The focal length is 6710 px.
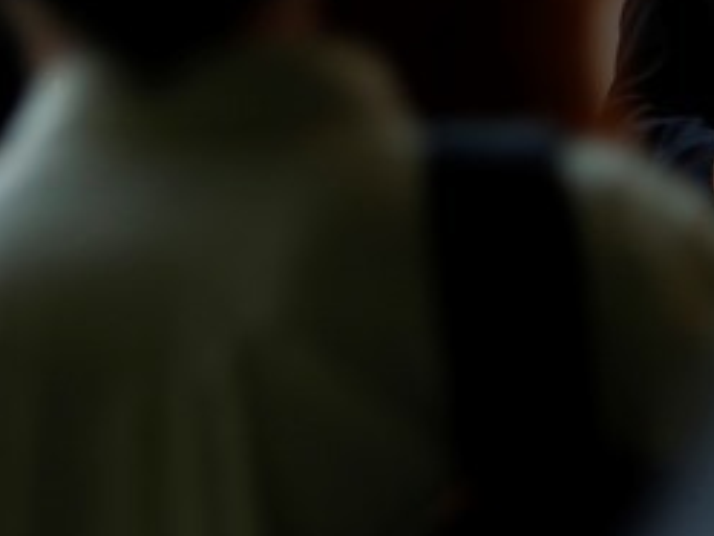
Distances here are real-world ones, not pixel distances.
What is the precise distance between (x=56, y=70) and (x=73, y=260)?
209 millimetres

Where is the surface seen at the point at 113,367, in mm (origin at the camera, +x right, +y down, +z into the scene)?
(-103, 42, 2843)

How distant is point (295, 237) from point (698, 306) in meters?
0.18

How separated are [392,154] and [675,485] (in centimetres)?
111

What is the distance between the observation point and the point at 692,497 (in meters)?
1.68

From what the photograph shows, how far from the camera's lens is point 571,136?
125 inches

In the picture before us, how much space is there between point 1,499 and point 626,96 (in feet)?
25.7

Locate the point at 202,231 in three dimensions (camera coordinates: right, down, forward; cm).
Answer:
(-7, -2, 288)

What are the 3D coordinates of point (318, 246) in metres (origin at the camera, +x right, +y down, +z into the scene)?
(-0.02, -0.01, 2.88)

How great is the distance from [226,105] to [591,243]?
0.61 feet

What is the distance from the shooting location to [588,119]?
3.26 meters

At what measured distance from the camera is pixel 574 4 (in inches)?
128

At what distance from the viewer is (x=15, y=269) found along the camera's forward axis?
288cm

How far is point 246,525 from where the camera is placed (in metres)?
2.87

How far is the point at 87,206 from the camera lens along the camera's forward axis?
2.93 m

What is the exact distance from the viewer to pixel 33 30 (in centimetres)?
306

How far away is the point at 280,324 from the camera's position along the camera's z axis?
2.86 metres

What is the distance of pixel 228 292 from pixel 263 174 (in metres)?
0.08
